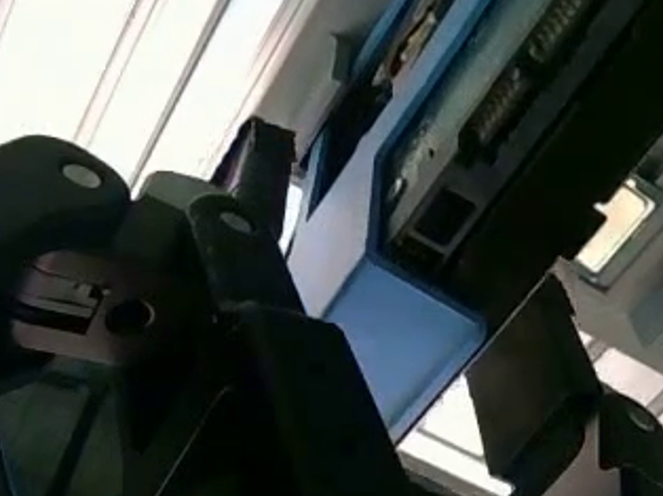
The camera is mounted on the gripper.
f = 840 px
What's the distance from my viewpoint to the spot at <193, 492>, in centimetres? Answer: It's 7.7 centimetres away.
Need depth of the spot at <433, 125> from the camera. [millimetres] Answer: About 133 millimetres from the camera.
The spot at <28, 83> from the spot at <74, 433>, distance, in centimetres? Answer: They're about 112.8 centimetres apart.
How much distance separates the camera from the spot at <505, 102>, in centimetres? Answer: Maybe 11.4 centimetres.
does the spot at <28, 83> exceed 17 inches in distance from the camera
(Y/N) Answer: N.
